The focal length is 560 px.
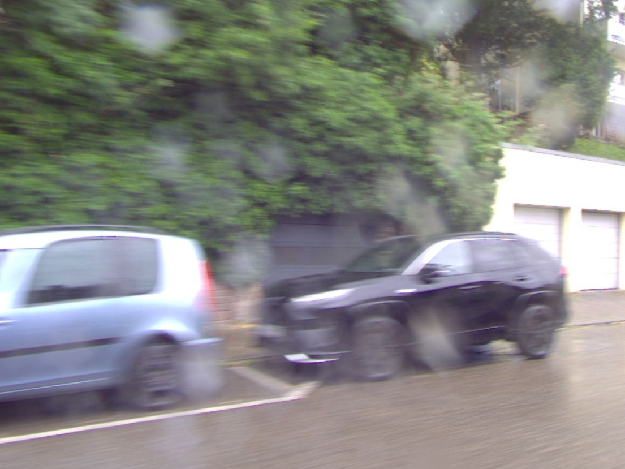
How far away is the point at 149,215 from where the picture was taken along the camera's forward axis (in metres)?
9.22

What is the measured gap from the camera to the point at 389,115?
36.6 feet

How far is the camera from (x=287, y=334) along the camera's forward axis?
633 centimetres

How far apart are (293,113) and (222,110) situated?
1.29 m

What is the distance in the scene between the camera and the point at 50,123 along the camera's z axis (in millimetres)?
8213

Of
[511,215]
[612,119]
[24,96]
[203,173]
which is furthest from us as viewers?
[612,119]

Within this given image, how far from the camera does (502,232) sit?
46.8ft

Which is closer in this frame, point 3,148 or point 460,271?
point 460,271

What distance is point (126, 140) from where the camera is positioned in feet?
29.5

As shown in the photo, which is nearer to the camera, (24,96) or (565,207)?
(24,96)

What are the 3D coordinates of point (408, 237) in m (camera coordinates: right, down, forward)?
(2.18, 0.06, 12.77)

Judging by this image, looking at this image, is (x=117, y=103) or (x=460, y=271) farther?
(x=117, y=103)

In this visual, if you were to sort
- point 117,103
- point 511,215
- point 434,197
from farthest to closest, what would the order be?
1. point 511,215
2. point 434,197
3. point 117,103

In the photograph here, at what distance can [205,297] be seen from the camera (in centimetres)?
545

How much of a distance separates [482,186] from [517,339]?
6145mm

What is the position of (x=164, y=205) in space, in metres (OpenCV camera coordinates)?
(-2.53, -0.48, 9.43)

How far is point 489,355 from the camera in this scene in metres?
8.14

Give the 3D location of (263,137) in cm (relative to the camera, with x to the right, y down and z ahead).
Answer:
(-88, -169, 1000)

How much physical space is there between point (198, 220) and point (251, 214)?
3.47 feet

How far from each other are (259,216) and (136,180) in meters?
2.31

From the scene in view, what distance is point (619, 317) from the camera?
11982mm

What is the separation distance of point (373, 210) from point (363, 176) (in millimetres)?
751

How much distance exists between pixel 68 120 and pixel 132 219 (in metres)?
1.77
